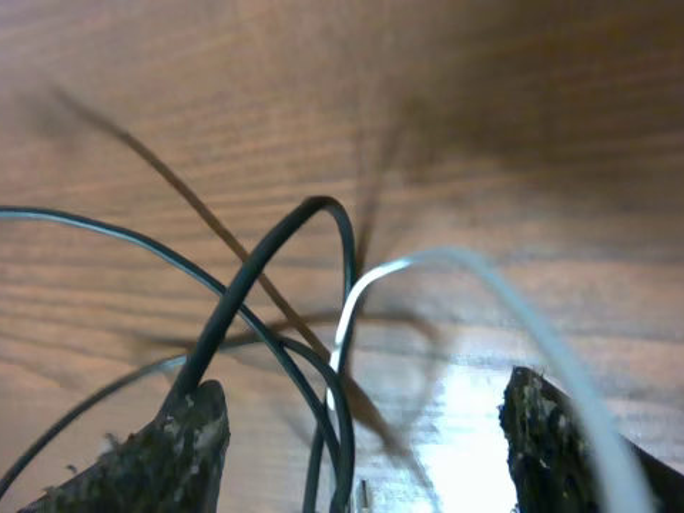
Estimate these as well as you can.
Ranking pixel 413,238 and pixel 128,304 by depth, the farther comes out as pixel 128,304.
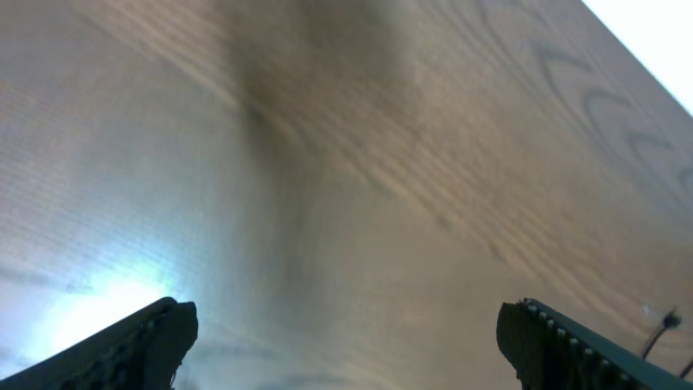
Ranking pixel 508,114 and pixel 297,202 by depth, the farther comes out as pixel 508,114.
